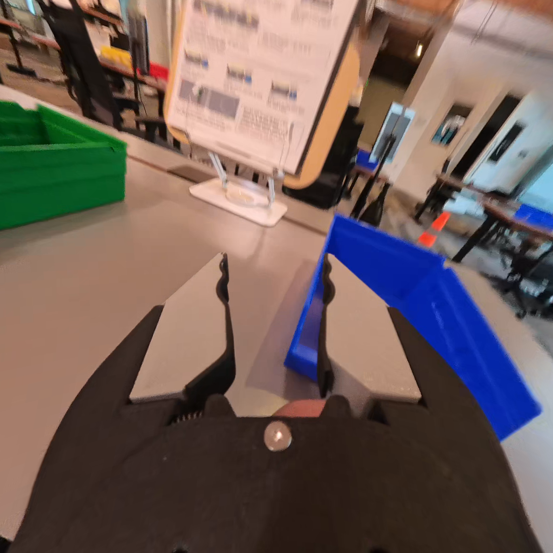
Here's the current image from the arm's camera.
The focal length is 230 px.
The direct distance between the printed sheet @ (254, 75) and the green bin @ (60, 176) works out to 359 mm.
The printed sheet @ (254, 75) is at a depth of 417 mm.
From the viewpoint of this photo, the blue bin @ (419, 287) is 442 mm away.
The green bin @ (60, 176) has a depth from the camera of 334 mm.
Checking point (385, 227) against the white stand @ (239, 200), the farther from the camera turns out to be point (385, 227).
